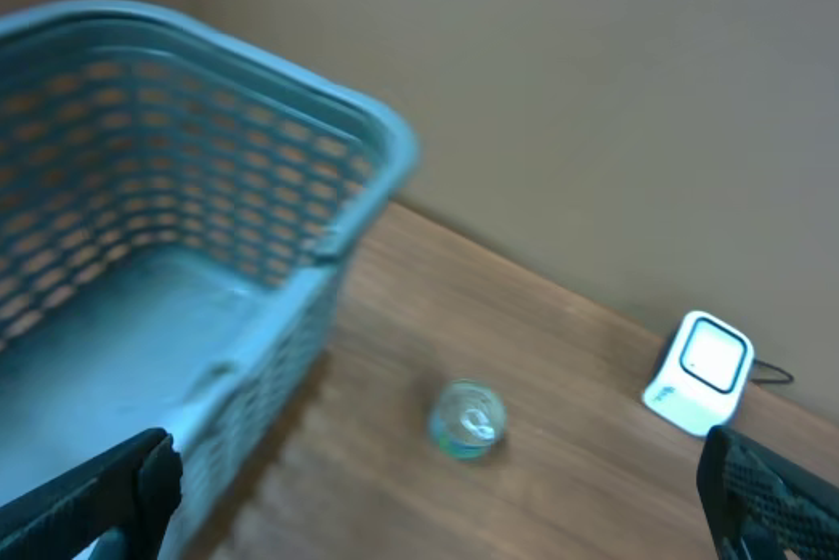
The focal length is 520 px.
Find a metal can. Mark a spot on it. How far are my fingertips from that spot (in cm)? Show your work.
Where the fingertips would meet: at (435, 456), depth ~ 9.5 cm
Metal can: at (469, 414), depth ~ 53.4 cm
Forward = object depth - fingertip depth = 53.4 - 9.5 = 43.9 cm
Right of the fingertips ~ 3.0 cm
Down from the fingertips ~ 11.2 cm
Total distance = sqrt(forward**2 + right**2 + down**2) = sqrt(43.9**2 + 3.0**2 + 11.2**2) = 45.4 cm
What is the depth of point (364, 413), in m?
0.541
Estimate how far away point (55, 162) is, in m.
0.428
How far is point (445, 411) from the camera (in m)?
0.532
